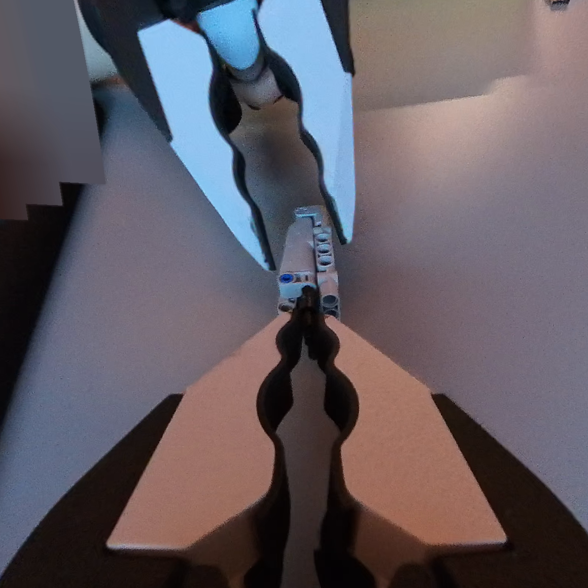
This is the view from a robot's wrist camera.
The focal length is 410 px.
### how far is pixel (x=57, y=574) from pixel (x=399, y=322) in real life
0.154 m or so.

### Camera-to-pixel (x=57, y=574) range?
Maybe 0.057 m.

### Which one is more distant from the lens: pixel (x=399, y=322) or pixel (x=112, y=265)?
Pixel (x=112, y=265) is further.

